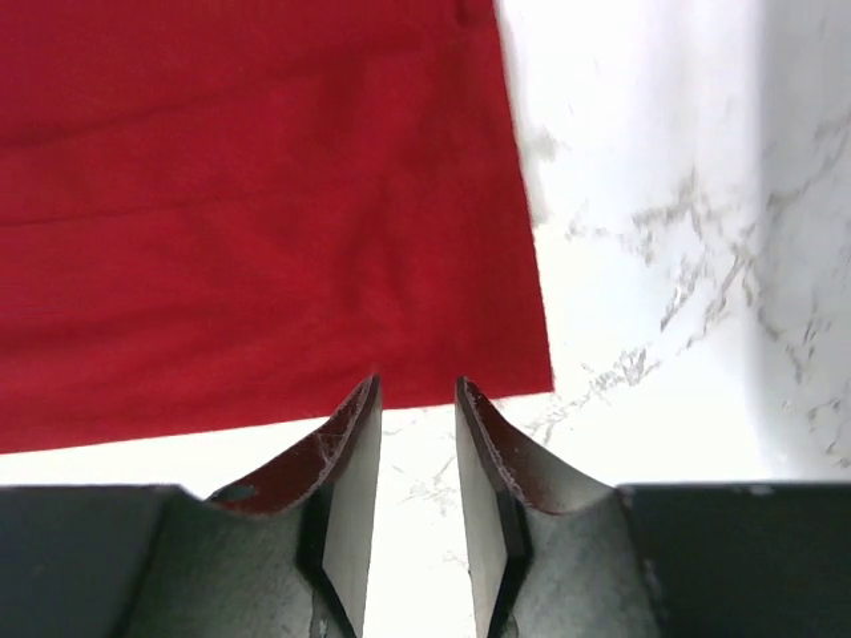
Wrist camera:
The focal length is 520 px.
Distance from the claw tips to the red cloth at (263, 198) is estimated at 8.8 cm.
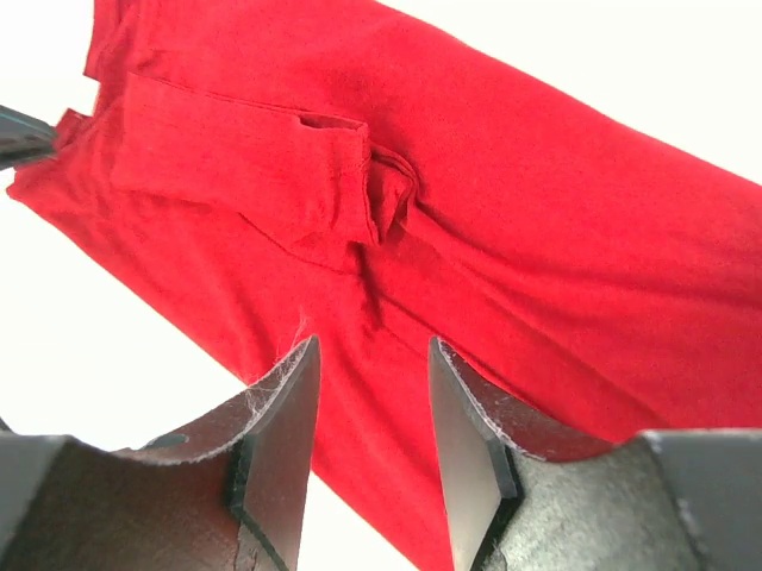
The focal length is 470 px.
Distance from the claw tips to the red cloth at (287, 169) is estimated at 15.4 cm.
